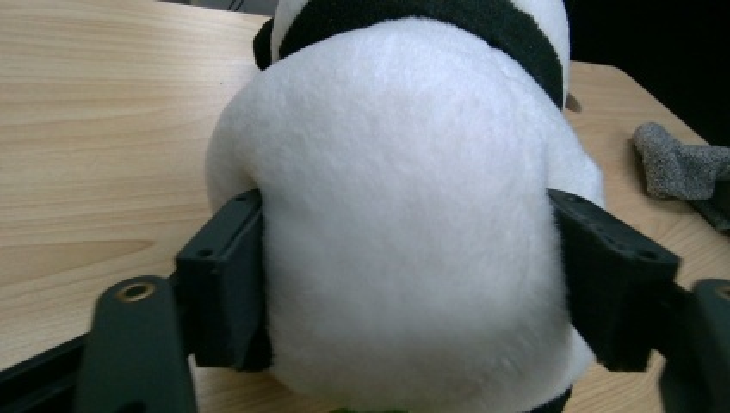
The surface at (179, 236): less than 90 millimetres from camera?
No
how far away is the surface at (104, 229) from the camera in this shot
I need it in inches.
5.8 inches
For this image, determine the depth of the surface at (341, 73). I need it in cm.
8.0 centimetres
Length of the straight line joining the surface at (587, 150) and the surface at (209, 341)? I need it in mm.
388 millimetres
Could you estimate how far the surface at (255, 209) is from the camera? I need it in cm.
8.5 centimetres
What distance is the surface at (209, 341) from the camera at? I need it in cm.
7.0 centimetres
